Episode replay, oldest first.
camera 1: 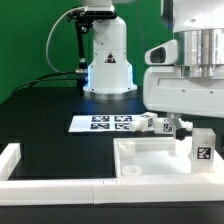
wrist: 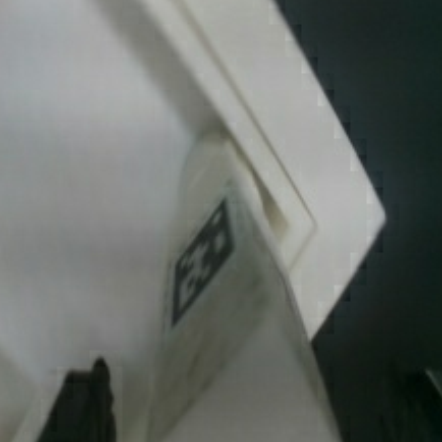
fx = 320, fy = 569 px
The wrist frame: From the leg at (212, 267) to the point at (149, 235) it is 7.1 cm.
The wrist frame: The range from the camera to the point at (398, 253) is 16.2 cm.
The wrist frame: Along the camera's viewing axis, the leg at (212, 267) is 8.0 cm out.
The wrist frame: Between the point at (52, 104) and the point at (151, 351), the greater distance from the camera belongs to the point at (151, 351).
